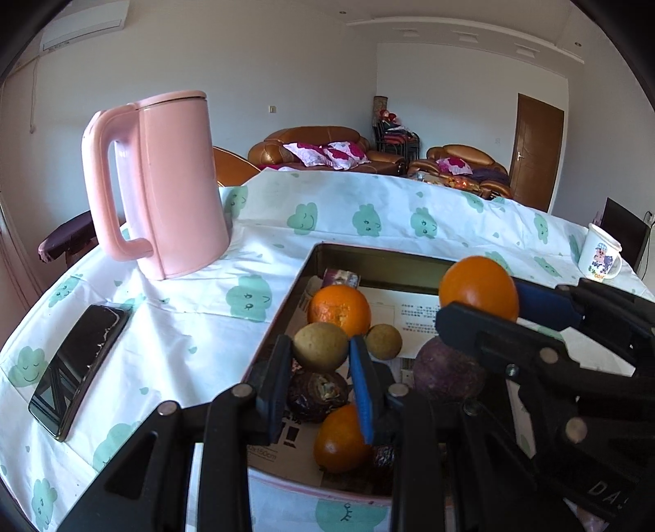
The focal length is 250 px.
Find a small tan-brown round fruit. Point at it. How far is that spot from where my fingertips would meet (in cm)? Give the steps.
Where the fingertips would meet: pixel (320, 345), depth ≈ 13.1 cm
Small tan-brown round fruit: pixel (319, 344), depth ≈ 10.9 cm
Forward = object depth - fingertip depth = 10.9 - 13.1 = -2.2 cm
Right of the fingertips ≈ 0.0 cm
Down from the fingertips ≈ -0.6 cm
Straight-line distance = √(forward² + right² + down²) = √((-2.2)² + 0.0² + (-0.6)²) = 2.3 cm
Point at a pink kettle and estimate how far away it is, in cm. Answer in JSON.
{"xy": [162, 137], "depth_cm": 18.6}
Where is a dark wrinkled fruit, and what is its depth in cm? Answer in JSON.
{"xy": [444, 374], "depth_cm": 12.3}
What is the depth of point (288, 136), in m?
2.426
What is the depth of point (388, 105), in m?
3.651
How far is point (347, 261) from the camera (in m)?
0.241
